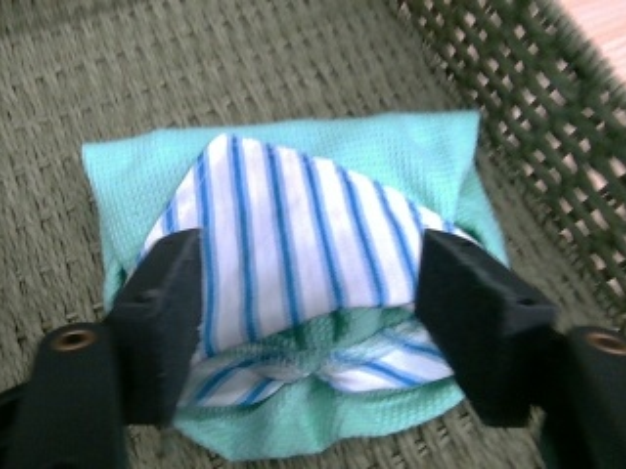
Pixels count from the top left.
<question>How far do you reckon point (x=403, y=118) is from the cloth near (x=300, y=213) in millimetres?</question>
<answer>68 mm.</answer>
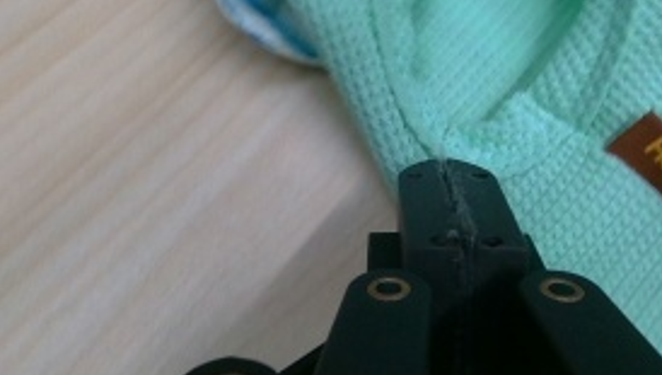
<question>How far do you reckon the hem near (x=453, y=139) is from point (x=10, y=202) in millimetres?</question>
<answer>95 mm.</answer>
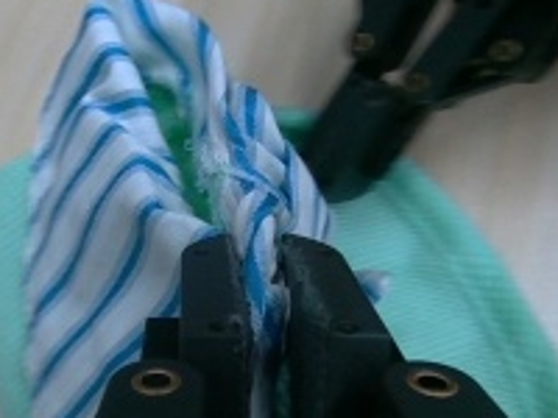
<question>How far do you reckon point (x=12, y=319) is from point (x=361, y=338) in millimetres?</question>
<answer>137 mm.</answer>
